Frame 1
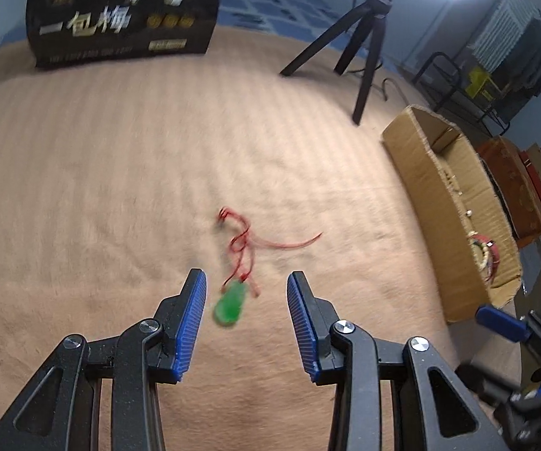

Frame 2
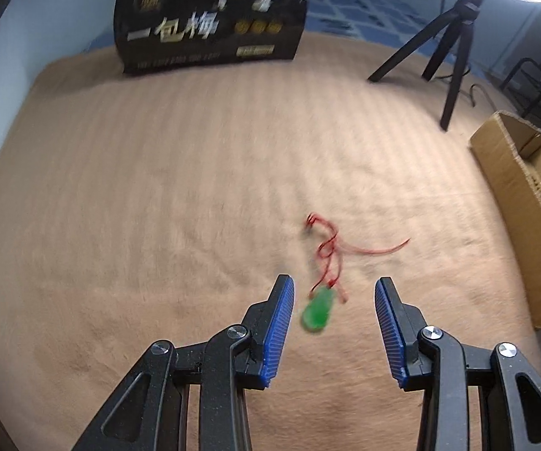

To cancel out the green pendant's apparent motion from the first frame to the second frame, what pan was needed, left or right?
Right.
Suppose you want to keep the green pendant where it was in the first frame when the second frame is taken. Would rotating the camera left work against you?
Yes.
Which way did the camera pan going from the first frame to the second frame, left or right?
Left.
